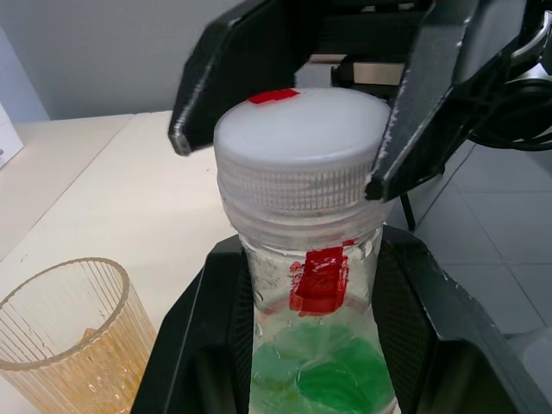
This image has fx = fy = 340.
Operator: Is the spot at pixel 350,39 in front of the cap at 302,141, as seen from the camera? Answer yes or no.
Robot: no
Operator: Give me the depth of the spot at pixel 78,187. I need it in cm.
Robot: About 45.7 cm.
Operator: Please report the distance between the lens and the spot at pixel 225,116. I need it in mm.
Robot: 72 mm.
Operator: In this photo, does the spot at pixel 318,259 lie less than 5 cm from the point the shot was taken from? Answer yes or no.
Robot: no
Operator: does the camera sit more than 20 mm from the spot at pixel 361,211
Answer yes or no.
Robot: yes
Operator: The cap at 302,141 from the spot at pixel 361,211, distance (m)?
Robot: I get 0.016 m.
